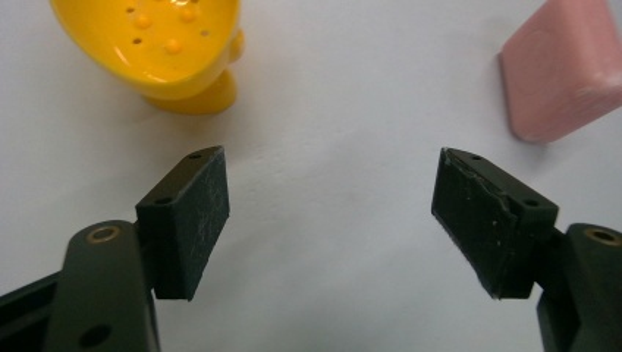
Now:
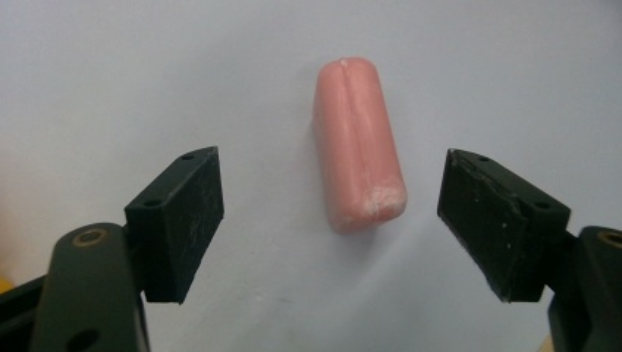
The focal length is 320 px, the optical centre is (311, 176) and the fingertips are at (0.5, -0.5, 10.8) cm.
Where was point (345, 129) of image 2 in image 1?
[585, 25]
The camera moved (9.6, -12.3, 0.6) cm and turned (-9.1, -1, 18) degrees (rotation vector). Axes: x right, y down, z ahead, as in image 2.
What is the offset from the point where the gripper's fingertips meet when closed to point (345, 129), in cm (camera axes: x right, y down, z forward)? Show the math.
Match in image 1: (585, 25)
Lens distortion: small
Without the rotation = (585, 25) rotated by (9.1, 1, -18) degrees = (551, -138)
Disparity in y = -138 − 129 = -267 px
Pixels from centre = -138 − 176 = -314 px
Depth = (focal length × move down − pixels from centre × move ahead) / disparity = (320 × (-12.3) − (-314) × 0.6) / (-267) = (-3936 − (-188.4)) / (-267) = -3747.6 / (-267) = 14.0 cm
Right of the camera = (x − centre x) × depth / focal length = (345 − 311) × 14.0 / 320 = 1.5 cm
Down from the camera = (y − centre y) × depth / focal length = (129 − 176) × 14.0 / 320 = -2.1 cm
Offset = (right, down, depth) − fingertips = (1.5, -2.1, 14.0) − (0.5, -0.5, 10.8) = (1.0, -1.6, 3.2) cm
Would closing now pinch that exact spot? no
